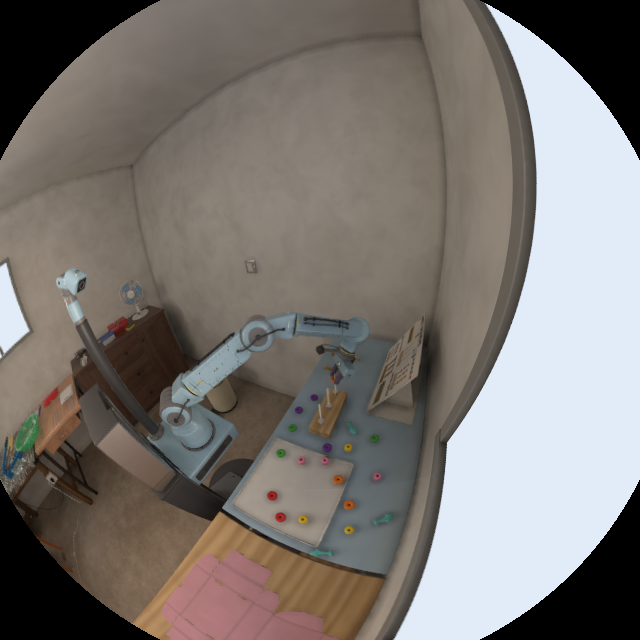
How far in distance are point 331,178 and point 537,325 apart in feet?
3.272

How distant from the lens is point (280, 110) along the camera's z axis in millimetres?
724

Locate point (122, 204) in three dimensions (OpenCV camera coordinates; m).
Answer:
(-2.063, -1.207, 1.335)

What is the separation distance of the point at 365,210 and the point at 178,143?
1.543 metres

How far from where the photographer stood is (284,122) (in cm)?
76.1

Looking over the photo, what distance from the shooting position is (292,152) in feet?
2.774

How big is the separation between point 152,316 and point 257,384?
1.261 metres

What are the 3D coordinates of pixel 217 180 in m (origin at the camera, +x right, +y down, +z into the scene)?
(-0.655, -0.892, 1.068)

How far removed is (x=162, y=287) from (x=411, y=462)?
2.631 meters

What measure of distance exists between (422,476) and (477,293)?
1.728 feet

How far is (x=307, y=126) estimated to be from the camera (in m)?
0.745

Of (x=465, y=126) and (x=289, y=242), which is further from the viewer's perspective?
(x=289, y=242)

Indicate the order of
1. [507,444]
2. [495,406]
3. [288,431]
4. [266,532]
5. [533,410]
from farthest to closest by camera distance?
[288,431] → [266,532] → [495,406] → [507,444] → [533,410]

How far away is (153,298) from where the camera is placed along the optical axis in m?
1.984

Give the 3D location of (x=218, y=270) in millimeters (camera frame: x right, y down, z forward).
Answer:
(-752, -367, 1447)

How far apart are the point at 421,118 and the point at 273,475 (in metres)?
1.490

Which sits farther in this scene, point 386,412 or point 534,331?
point 386,412

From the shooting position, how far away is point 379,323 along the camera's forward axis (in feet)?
3.795

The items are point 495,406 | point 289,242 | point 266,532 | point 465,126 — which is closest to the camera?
point 495,406

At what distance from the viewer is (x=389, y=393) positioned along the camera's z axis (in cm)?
69.2

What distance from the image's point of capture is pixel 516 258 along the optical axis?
168 mm

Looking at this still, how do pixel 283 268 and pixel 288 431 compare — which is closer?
pixel 288 431

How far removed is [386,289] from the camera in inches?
41.09
